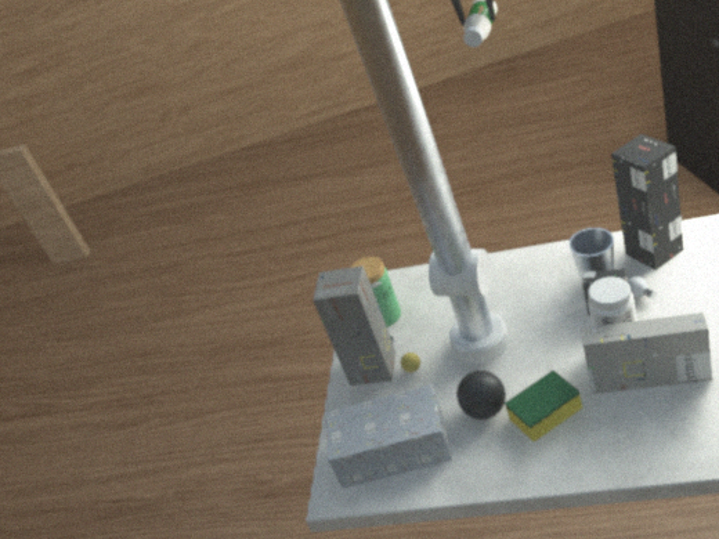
| 3D dist the sponge @ <544, 405> to pixel <416, 474> | 0.20 m |
| 3D dist pixel <494, 454> to the box @ <386, 437> | 0.15 m |
| 3D dist pixel <589, 220> to pixel <398, 261> | 0.66 m |
| 3D dist pixel <100, 438> to pixel <466, 351> | 1.77 m |
| the sponge @ <544, 405> depth | 1.19 m |
